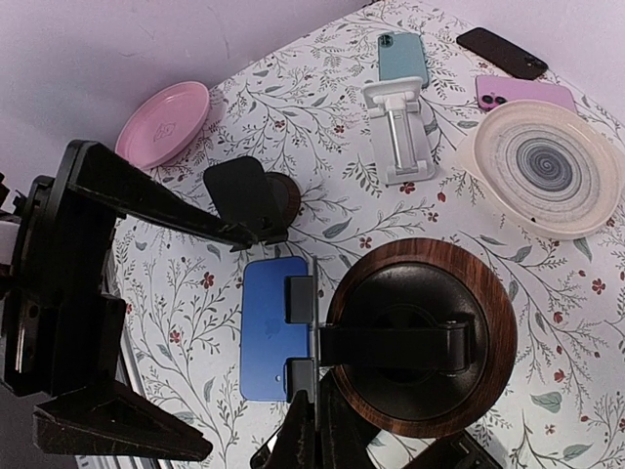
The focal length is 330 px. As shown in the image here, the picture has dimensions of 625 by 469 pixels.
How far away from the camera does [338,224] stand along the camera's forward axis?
0.357 metres

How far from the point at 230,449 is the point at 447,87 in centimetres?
51.2

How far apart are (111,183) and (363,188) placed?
29.2 cm

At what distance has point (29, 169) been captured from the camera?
51.0 cm

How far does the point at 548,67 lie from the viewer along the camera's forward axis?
378 millimetres

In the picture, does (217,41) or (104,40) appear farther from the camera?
(217,41)

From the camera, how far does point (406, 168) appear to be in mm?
337

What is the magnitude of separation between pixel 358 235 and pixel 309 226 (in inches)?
2.26

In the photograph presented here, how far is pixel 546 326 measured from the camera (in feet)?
0.818

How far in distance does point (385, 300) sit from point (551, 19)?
0.481 metres

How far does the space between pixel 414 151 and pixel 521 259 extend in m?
0.158

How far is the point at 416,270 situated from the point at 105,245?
14.5 cm

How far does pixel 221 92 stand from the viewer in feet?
1.764

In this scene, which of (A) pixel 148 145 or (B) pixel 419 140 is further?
(A) pixel 148 145

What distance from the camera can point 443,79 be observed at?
16.37 inches

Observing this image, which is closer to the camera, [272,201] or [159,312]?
[272,201]

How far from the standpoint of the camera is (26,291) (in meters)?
0.100

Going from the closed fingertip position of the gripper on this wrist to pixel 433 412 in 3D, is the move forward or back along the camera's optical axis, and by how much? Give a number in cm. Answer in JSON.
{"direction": "forward", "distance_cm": 2.7}

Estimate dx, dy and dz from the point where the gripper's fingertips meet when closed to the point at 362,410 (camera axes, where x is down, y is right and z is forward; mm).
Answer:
(33, 22, 50)

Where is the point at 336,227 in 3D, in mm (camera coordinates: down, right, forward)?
(-5, 24, 356)

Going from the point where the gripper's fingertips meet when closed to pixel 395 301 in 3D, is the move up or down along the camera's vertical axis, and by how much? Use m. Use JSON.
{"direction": "up", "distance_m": 0.023}

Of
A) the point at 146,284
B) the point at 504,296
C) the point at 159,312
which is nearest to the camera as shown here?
the point at 504,296

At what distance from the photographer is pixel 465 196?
1.084 ft

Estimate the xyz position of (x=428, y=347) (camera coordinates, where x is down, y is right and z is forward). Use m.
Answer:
(0.042, 0.042, 0.113)

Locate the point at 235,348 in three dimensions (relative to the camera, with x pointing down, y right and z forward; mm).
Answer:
(120, -81, 324)

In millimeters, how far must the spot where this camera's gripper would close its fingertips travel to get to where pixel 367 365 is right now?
43

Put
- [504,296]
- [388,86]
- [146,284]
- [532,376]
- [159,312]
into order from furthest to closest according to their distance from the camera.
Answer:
[146,284] → [159,312] → [388,86] → [532,376] → [504,296]
